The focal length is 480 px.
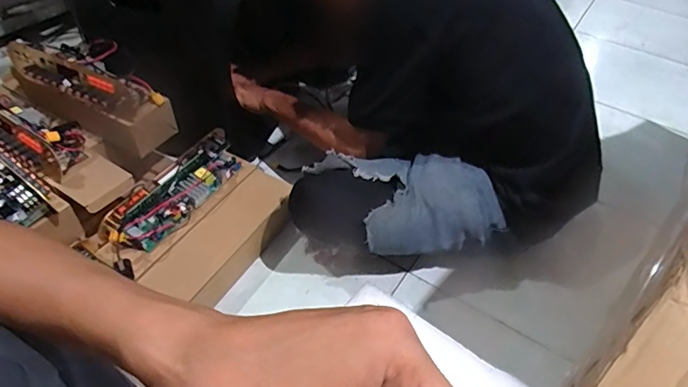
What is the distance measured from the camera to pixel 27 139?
2.454ft

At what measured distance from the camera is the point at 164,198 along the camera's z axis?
2.592 ft

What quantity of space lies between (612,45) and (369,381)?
5.334 feet

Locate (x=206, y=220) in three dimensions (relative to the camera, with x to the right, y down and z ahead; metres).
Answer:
(-0.235, 0.047, 0.817)

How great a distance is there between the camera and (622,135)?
3.792 feet

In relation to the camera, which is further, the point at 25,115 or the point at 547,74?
the point at 25,115

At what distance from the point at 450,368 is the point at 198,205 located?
559 millimetres

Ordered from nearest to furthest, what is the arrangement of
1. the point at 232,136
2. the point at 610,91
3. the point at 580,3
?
the point at 232,136 → the point at 610,91 → the point at 580,3

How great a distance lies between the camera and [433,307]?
814 mm

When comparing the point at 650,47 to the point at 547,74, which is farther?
the point at 650,47

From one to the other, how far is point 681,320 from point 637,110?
1.114m

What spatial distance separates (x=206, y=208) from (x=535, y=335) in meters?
0.592

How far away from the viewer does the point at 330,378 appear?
0.535 ft

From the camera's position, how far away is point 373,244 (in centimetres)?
72.8

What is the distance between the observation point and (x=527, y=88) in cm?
67.5

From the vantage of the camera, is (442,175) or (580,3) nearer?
(442,175)

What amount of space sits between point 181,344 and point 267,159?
0.888m

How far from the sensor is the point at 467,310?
32.15 inches

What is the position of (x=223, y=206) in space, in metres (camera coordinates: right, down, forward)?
(-0.212, 0.023, 0.840)

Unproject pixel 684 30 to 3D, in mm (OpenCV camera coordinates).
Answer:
(1128, -539, 1584)

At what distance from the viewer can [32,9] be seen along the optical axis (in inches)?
47.81

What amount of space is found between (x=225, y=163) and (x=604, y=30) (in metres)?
1.352

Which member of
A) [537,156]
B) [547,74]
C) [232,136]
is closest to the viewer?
[547,74]
